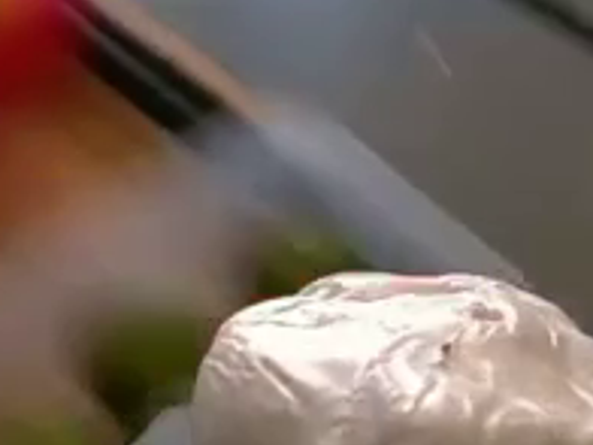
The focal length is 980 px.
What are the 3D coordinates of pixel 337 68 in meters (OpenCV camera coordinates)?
(0.079, -0.284, 1.846)

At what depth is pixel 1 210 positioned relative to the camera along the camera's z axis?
0.42 m

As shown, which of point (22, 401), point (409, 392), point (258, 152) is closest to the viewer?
point (409, 392)

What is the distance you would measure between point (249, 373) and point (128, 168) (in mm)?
357

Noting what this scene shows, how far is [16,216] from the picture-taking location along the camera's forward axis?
41.8 centimetres

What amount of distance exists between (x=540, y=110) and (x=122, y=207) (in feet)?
4.87

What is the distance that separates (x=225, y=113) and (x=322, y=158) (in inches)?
2.24

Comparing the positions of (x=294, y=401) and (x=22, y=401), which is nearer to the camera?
(x=294, y=401)

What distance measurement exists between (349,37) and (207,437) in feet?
6.10

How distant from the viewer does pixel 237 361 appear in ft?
0.31

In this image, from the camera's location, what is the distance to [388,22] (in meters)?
1.95

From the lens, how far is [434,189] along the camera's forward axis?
5.418ft

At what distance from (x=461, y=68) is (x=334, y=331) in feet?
5.98

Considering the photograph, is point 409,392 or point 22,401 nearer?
point 409,392

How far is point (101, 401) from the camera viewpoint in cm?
34.2

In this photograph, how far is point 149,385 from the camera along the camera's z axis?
1.085 ft

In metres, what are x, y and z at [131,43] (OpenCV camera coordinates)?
(-0.075, -0.082, 0.468)

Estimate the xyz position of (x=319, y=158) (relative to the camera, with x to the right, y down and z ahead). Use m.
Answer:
(0.010, -0.026, 0.412)

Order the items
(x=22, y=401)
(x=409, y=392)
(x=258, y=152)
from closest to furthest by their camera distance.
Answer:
1. (x=409, y=392)
2. (x=22, y=401)
3. (x=258, y=152)

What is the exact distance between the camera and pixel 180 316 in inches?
13.98

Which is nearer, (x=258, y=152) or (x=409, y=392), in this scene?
(x=409, y=392)

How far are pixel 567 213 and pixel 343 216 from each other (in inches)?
52.32

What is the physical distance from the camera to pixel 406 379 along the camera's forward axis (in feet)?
0.28
